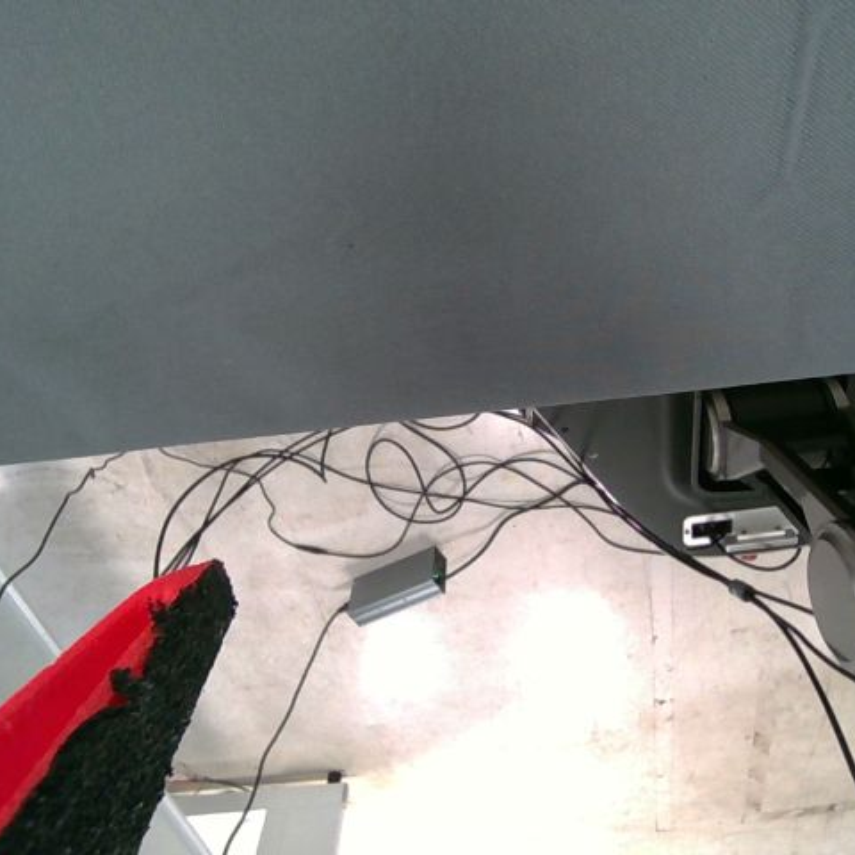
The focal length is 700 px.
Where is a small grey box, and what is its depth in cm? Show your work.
Location: (410, 579)
Opposite edges: (348, 605), (446, 566)
Size in pixels = √((446 - 348)² + (605 - 566)²) = 105 px
Actual size ≈ 23.3 cm
Depth = focal length · actual size / size in pixels = 700 · 23.3 / 105 = 155.3 cm
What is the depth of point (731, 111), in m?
0.186
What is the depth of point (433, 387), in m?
0.231
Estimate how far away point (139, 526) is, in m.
1.506
